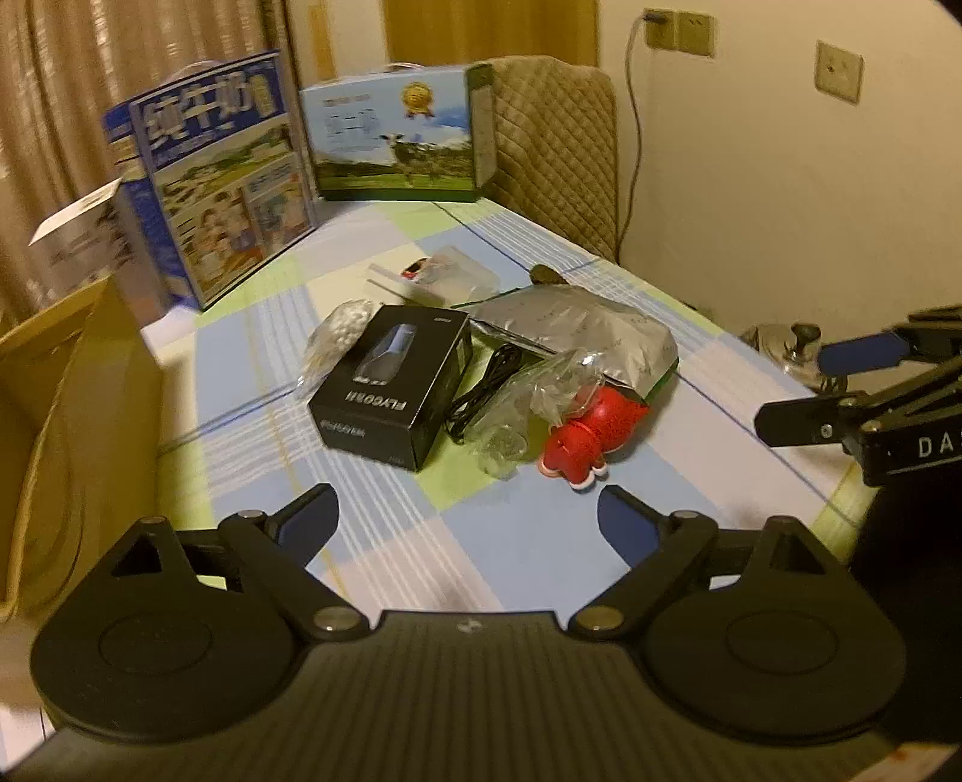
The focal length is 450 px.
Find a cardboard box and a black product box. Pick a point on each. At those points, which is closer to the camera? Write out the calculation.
Cardboard box: pixel (406, 134), depth ≈ 58.1 cm
Black product box: pixel (385, 397), depth ≈ 29.7 cm
Comparison: 29.7 < 58.1
Answer: black product box
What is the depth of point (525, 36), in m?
0.713
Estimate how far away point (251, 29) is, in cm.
94.6
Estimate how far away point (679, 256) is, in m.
0.930
